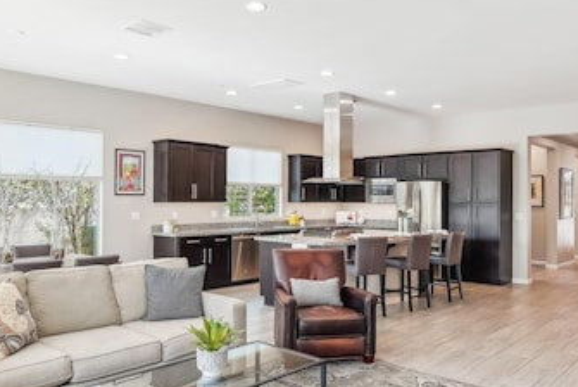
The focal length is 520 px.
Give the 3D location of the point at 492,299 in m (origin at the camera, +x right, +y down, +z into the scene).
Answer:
(2.74, 1.42, 6.98)

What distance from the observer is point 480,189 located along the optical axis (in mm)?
8287

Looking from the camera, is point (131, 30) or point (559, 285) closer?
point (131, 30)

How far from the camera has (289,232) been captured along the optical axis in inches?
351

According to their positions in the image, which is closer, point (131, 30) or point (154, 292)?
point (154, 292)

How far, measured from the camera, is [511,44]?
490cm

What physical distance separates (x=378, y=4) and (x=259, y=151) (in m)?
5.43

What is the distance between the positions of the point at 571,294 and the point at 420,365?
430cm

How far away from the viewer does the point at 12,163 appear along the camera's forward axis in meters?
6.24

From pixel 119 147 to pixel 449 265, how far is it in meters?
4.75

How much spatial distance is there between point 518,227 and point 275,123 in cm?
448

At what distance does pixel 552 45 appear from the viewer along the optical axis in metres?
4.93

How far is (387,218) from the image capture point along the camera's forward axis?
10206mm

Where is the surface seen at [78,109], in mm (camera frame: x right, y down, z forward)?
(-2734, -1091, 6791)

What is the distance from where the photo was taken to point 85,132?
22.6 ft

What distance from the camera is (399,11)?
408 cm

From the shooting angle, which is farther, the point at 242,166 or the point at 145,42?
the point at 242,166

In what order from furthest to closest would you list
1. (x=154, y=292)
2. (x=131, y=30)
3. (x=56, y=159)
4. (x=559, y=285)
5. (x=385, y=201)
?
(x=385, y=201), (x=559, y=285), (x=56, y=159), (x=131, y=30), (x=154, y=292)

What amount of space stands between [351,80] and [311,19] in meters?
2.25

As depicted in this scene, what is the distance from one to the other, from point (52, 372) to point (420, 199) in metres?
6.87

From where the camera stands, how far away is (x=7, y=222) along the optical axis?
20.3 feet

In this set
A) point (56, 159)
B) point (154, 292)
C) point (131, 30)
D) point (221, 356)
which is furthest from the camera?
point (56, 159)

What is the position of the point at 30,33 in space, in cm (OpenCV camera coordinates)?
(-235, -145, 475)
